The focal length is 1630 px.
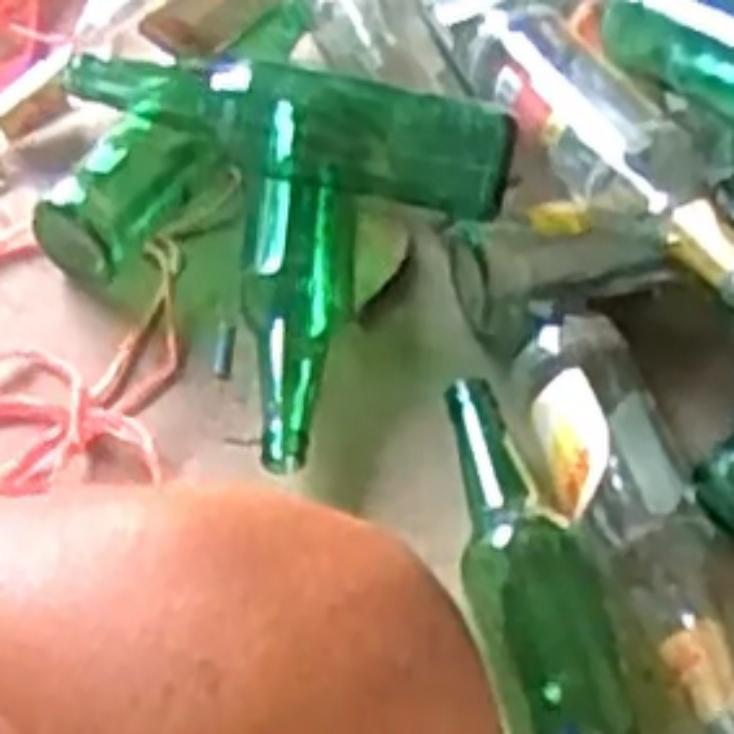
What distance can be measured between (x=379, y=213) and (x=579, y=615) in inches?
13.72

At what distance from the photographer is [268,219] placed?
1.042 metres

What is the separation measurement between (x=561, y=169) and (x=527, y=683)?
350mm

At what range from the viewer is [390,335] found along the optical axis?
40.36 inches

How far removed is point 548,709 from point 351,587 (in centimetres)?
53.6

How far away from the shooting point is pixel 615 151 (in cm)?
98.7

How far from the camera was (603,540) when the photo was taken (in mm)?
891

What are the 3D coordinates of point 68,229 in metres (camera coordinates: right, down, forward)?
(-0.183, -0.084, 0.998)

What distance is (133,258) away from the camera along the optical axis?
1025mm

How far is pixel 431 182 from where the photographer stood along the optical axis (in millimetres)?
989

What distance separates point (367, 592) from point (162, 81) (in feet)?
2.332

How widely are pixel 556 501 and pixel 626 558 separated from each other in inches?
2.15

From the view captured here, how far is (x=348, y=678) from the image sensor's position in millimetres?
282

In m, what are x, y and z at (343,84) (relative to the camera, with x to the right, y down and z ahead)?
(-0.014, -0.171, 0.993)

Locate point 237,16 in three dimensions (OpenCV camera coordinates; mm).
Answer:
(-85, -229, 1073)

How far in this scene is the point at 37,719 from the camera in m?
0.268

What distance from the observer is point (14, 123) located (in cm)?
109.5
